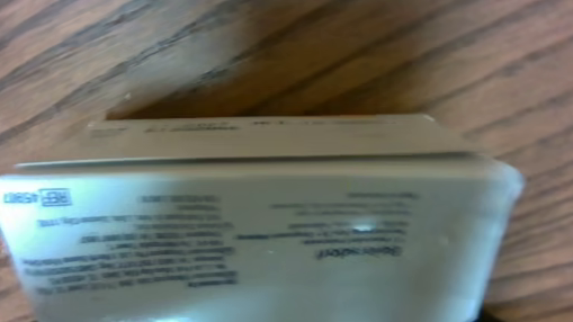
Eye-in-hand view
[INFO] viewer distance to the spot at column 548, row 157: 10 centimeters
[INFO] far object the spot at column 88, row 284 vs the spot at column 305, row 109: the spot at column 305, row 109
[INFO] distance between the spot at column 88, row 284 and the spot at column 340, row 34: 7 centimeters
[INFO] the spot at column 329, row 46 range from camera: 9 centimeters
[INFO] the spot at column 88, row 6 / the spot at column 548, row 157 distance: 12 centimeters
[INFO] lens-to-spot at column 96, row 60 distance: 8 centimeters
